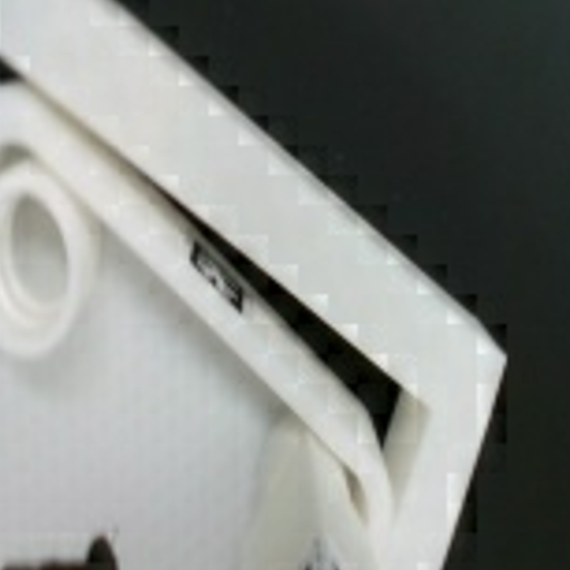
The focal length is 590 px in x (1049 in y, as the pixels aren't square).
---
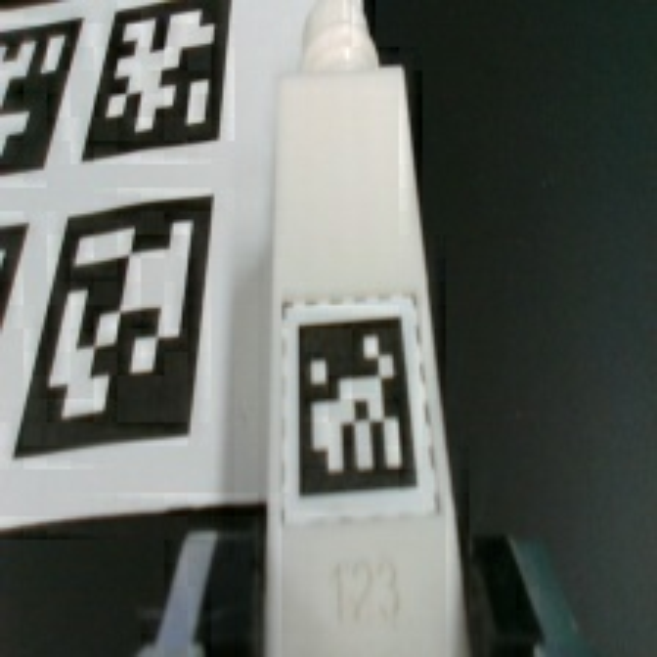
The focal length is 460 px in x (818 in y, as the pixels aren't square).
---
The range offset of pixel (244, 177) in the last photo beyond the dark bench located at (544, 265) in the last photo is 22 millimeters.
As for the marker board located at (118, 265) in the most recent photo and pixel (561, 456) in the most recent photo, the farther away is the marker board located at (118, 265) in the most recent photo.
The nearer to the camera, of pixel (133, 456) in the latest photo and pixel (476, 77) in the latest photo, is pixel (133, 456) in the latest photo.
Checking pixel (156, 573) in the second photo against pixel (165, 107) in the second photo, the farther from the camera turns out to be pixel (165, 107) in the second photo.
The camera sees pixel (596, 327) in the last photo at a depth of 118 millimeters.
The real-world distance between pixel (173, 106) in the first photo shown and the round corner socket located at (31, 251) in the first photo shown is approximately 57 millimeters.
